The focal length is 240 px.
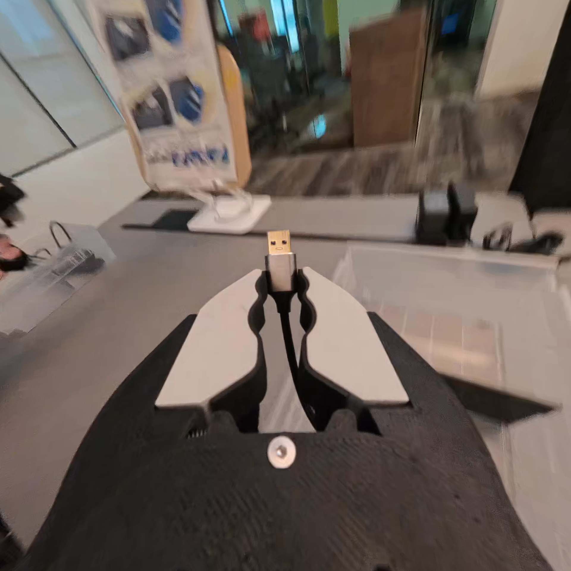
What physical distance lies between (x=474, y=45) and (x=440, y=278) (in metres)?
6.08

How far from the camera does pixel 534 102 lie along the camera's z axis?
234.6cm

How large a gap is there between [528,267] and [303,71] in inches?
218.95

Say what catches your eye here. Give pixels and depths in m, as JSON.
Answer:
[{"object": "silver hex screw", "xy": [281, 452], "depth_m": 0.052}]

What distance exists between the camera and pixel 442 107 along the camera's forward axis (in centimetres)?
285.8

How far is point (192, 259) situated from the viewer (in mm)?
592

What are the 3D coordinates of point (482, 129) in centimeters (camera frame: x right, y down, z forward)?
(182.4, -144.4, 222.2)

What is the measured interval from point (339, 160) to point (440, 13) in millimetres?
3890

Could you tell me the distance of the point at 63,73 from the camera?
7.930 feet

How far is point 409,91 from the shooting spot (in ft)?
6.82

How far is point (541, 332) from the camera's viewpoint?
9.43 inches

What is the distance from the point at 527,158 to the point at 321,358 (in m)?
0.74

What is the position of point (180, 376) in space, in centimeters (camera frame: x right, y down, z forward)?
(-3.1, 2.7, 7.0)

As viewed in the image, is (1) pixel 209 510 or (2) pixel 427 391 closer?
(1) pixel 209 510

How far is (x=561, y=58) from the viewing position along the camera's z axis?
439 millimetres

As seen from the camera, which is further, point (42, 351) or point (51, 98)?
point (51, 98)

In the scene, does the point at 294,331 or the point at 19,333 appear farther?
the point at 19,333

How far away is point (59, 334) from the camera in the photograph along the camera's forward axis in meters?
0.52
